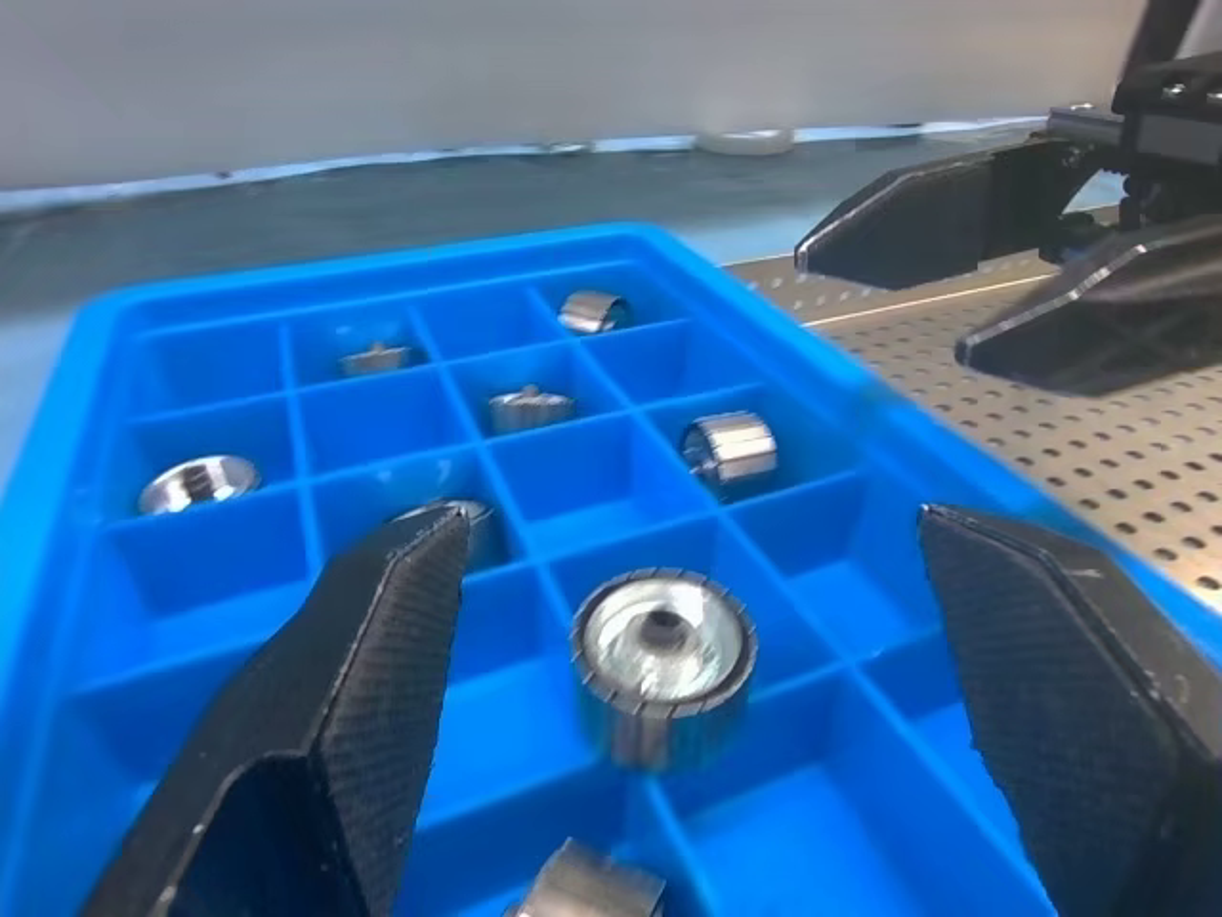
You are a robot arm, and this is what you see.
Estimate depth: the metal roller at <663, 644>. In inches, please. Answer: Somewhere near 6in.
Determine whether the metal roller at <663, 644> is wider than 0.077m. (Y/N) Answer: N.
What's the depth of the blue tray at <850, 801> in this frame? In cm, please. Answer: About 17cm from the camera.
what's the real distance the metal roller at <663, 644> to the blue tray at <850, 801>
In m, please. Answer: I get 0.06m.
